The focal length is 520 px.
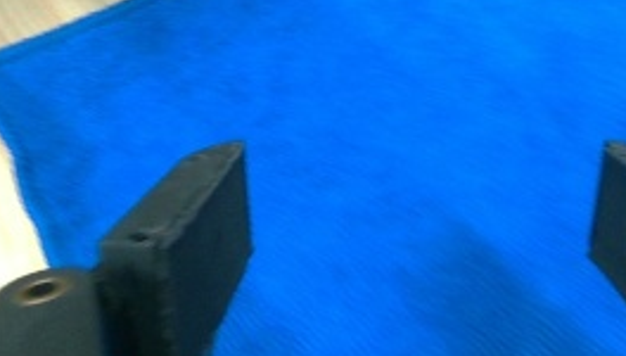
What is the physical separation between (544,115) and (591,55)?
3.1 cm

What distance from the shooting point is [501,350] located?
5.25 inches

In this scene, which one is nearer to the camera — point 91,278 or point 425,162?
point 91,278

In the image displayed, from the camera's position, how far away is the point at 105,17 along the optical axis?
21.6 cm

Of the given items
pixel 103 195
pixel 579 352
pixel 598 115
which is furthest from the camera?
pixel 103 195

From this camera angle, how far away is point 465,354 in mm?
135

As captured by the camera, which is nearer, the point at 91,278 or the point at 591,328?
the point at 91,278

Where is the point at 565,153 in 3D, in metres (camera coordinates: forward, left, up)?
(0.152, -0.078, 0.008)

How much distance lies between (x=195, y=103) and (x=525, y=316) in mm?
129

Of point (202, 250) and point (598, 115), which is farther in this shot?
point (598, 115)

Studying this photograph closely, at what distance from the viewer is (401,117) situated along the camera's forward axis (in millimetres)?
169

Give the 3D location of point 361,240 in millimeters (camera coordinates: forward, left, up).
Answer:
(154, -15, -18)

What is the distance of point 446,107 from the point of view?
16.7 centimetres

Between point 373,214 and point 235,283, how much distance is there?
0.072 meters

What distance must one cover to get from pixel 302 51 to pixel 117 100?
6.9 centimetres

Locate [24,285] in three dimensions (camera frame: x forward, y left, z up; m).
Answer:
(0.070, 0.035, -0.013)

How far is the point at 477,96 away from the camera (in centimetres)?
16.6

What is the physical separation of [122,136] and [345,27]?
0.088 metres

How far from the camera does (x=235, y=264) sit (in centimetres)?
9.3

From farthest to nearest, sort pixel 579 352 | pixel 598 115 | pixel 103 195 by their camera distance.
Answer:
1. pixel 103 195
2. pixel 598 115
3. pixel 579 352

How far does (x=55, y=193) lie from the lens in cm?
17.9

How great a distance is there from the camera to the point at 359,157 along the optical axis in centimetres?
16.6
